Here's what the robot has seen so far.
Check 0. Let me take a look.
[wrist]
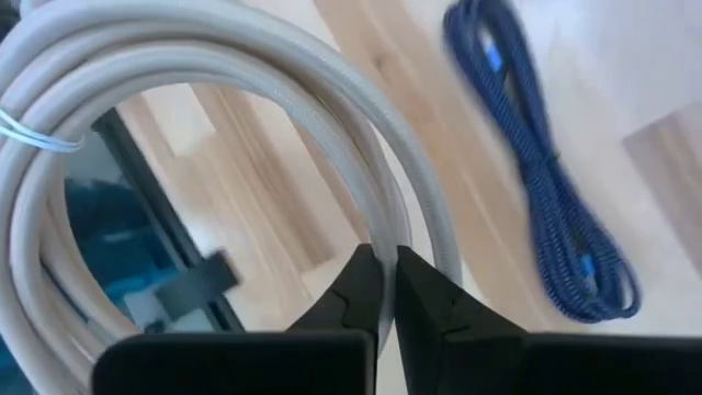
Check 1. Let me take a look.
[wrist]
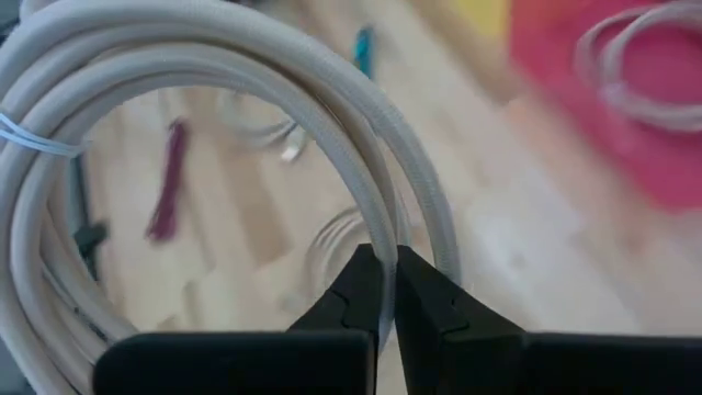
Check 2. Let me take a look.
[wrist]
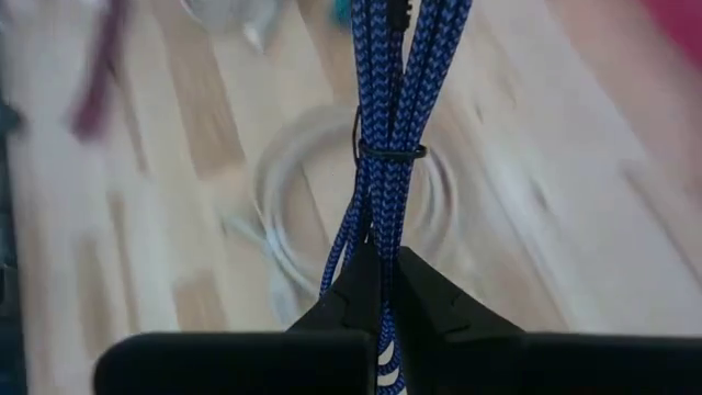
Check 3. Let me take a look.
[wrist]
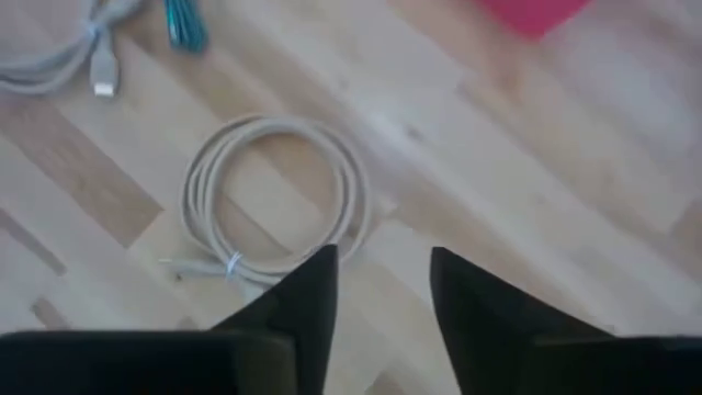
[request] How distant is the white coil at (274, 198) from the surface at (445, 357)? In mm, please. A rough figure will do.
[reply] 196
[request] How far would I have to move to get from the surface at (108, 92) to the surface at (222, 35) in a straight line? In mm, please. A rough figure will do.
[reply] 109
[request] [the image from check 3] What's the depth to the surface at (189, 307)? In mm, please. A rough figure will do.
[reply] 301
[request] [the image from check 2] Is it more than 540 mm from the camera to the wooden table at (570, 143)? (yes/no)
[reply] no
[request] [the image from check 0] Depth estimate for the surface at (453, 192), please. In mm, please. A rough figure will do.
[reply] 202
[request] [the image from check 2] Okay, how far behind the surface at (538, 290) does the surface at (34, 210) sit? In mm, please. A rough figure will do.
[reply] 97
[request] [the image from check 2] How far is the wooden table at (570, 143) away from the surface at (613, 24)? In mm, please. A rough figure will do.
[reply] 95
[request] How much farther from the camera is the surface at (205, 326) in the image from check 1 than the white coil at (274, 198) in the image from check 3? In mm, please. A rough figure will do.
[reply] 78
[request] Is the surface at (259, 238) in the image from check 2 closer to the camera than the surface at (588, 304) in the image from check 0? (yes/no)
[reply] no
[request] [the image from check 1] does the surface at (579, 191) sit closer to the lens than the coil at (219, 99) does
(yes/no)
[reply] yes
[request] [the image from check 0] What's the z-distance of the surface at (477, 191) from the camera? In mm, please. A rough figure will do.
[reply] 198
